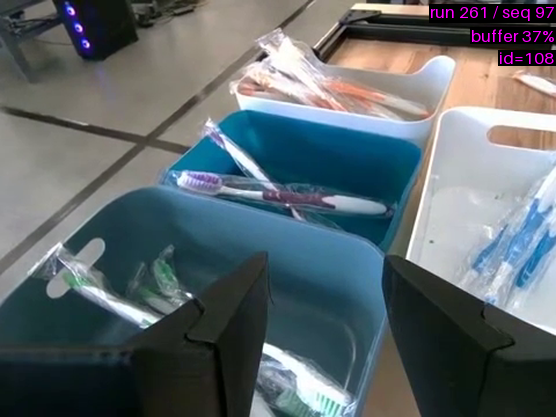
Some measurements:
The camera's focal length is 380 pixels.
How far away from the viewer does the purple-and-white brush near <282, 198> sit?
30.2 cm
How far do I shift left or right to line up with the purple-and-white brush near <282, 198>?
left by 2.1 cm
